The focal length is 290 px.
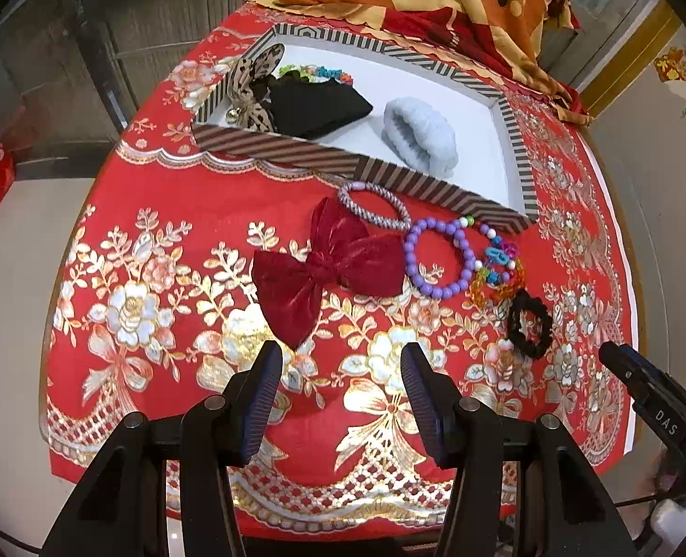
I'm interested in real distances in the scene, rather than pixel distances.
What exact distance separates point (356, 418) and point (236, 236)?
6.25 inches

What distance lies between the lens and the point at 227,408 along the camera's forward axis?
75 millimetres

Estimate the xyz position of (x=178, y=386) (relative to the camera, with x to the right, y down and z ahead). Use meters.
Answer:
(-0.114, 0.075, 0.165)

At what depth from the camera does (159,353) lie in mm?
168

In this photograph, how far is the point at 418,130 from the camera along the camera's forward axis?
22.2 centimetres

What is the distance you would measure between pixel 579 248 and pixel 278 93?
397mm

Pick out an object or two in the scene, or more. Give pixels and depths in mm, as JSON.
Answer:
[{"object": "striped box", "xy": [274, 142], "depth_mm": 201}, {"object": "red bow", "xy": [330, 265], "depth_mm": 189}]

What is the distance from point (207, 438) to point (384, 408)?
151 mm

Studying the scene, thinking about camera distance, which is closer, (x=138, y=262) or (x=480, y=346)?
(x=138, y=262)

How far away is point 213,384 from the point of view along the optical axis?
17.1 centimetres

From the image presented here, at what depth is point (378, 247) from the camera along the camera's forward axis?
0.199 m

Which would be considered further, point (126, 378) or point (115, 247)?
point (115, 247)

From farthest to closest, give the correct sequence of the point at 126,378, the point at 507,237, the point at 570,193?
the point at 570,193
the point at 507,237
the point at 126,378

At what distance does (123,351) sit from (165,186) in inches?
5.52

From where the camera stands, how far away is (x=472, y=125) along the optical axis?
29.9cm

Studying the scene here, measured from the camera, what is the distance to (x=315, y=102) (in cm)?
21.0

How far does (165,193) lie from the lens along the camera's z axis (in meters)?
0.202

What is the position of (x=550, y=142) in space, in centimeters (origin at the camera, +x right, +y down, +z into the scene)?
(35.7, -23.4, 35.5)
